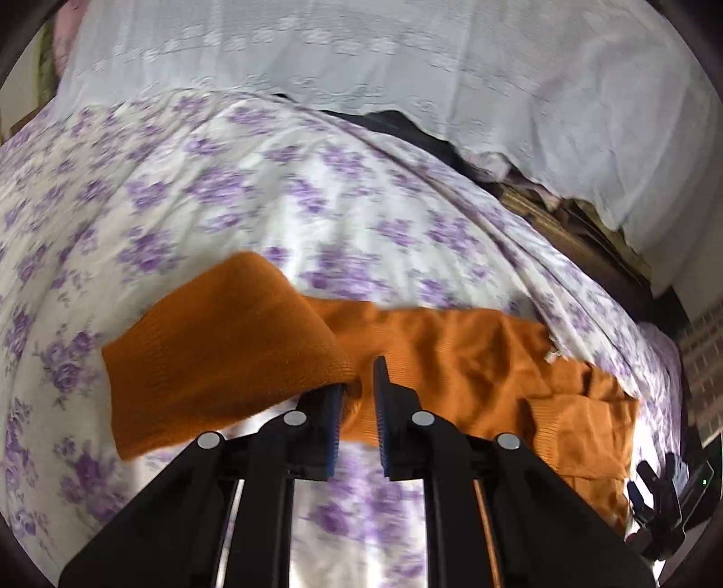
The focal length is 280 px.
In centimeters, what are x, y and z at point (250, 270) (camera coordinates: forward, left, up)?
(13.5, 5.5, 1.4)

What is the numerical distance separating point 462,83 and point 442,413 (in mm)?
519

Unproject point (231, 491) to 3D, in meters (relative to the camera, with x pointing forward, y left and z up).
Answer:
(0.056, 0.035, -0.053)

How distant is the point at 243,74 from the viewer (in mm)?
386

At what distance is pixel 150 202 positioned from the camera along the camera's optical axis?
7.37 inches

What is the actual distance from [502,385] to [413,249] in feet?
0.517

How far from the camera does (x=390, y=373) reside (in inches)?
7.16

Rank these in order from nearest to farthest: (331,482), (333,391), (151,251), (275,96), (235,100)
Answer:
(333,391), (331,482), (151,251), (235,100), (275,96)

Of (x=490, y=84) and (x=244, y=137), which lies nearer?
(x=244, y=137)

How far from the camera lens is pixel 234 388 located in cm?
9.9

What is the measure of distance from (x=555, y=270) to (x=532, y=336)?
0.147 meters

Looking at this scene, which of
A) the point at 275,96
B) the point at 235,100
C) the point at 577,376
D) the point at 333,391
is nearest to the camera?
the point at 333,391

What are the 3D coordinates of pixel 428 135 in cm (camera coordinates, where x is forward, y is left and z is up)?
(46.2, -13.9, 31.5)

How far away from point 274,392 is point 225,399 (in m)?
0.021

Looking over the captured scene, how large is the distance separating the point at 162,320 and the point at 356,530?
15.1 centimetres

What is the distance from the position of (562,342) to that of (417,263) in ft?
0.735

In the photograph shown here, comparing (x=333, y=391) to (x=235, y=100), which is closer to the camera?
(x=333, y=391)

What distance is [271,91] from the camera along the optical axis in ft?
1.381

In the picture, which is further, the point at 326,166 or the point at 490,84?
the point at 490,84

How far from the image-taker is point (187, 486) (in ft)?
0.153

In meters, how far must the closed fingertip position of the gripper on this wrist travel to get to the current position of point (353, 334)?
0.054

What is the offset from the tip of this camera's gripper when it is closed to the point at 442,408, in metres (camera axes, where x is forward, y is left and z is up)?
(0.046, -0.060, -0.043)

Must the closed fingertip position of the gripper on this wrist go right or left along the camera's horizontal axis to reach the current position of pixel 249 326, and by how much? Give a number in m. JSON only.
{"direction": "left", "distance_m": 0.048}

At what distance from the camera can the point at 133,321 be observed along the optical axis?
5.17 inches

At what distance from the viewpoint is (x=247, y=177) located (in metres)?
0.239

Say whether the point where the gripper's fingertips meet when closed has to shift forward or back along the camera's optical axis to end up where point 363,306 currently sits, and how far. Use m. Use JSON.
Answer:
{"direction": "forward", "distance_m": 0.069}

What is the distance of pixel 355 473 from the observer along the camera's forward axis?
135 millimetres
